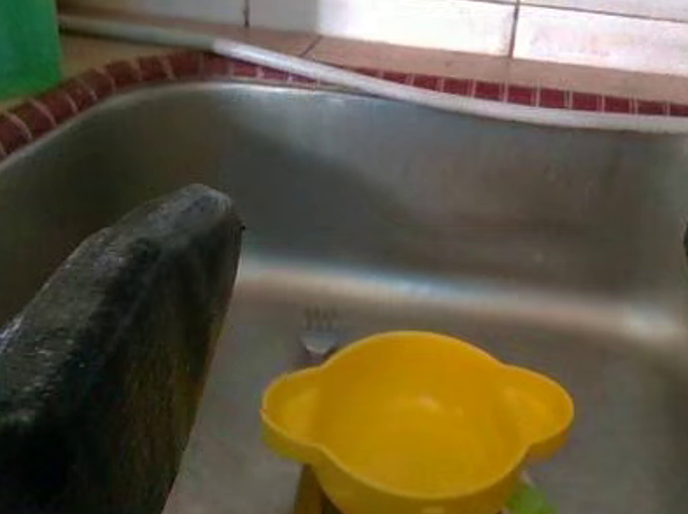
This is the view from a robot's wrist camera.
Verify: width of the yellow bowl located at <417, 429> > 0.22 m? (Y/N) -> N
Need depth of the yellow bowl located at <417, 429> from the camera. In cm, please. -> about 35.1 cm
